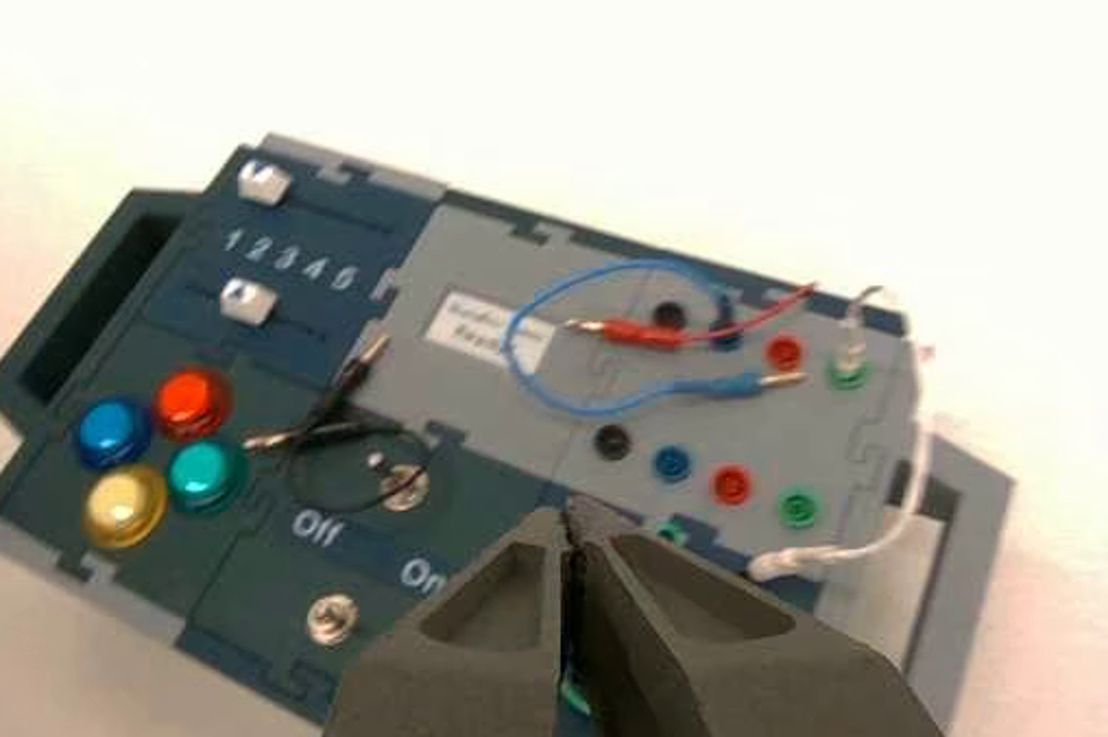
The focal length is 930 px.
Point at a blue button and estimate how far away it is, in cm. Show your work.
Position in the image: (114, 426)
Endpoints: (77, 444), (148, 421)
Apparent size = √((148 - 77)² + (444 - 421)²) = 75 px
Physical size ≈ 2.8 cm
Distance from the camera = focal length × physical size / apparent size = 930 × 2.8 / 75 = 34.7 cm
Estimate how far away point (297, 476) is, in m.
0.352
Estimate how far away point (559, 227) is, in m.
0.389
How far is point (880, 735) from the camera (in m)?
0.072
